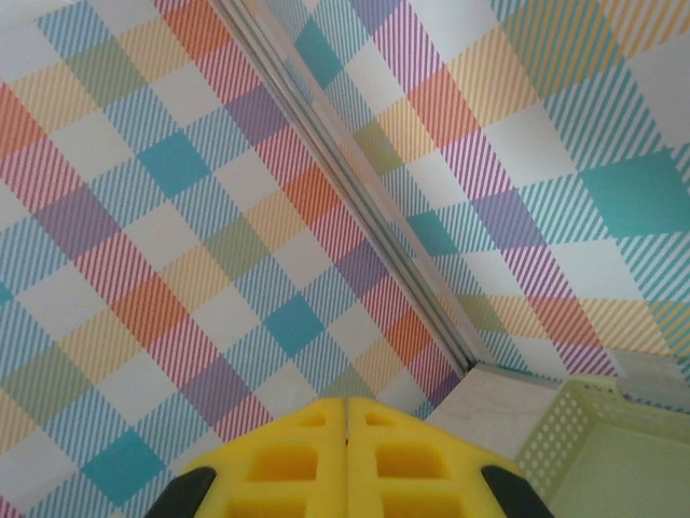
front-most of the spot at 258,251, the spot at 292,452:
spot at 292,452
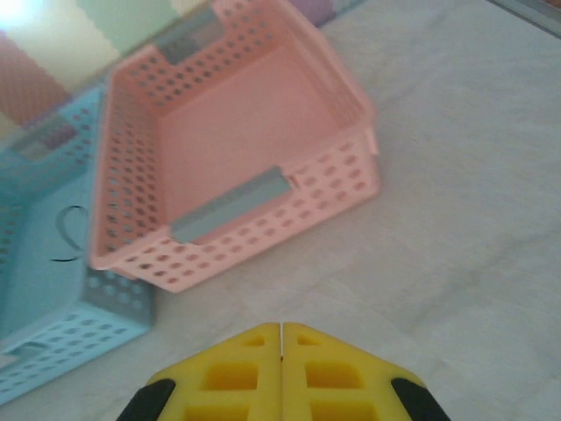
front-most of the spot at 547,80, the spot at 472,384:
spot at 472,384
